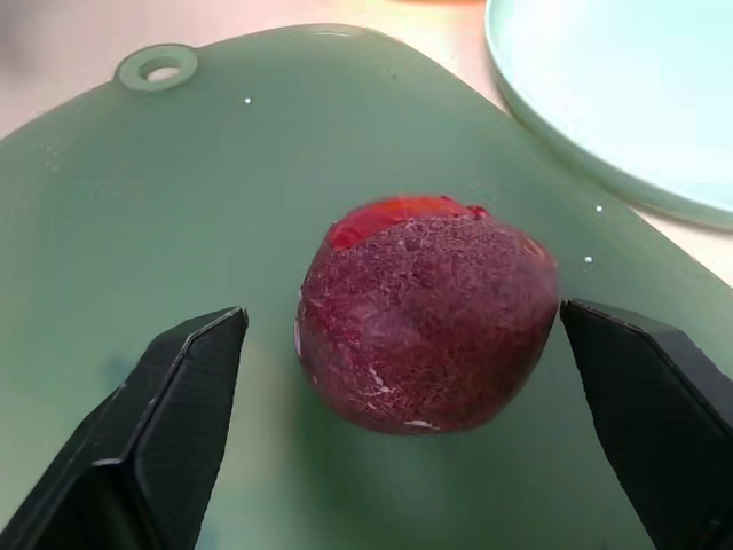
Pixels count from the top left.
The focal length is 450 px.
Which one is deeper in the image, the surface at (37, 85) or the surface at (330, 336)?
The surface at (37, 85) is farther.

how much further back is the surface at (300, 30) compared to the surface at (307, 307)
Just about 0.118 meters.

I want to know how far the surface at (424, 355) is from the camera.
Its depth is about 0.085 meters.

Tell me how far into the scene the surface at (371, 328) sits, measured from the camera.
0.086 meters from the camera.

For the log: distance between the surface at (307, 307) and the surface at (300, 30)?
I'd say 0.172 meters.

How far off is the surface at (377, 327) from whoever took this picture?
Close to 0.086 meters.

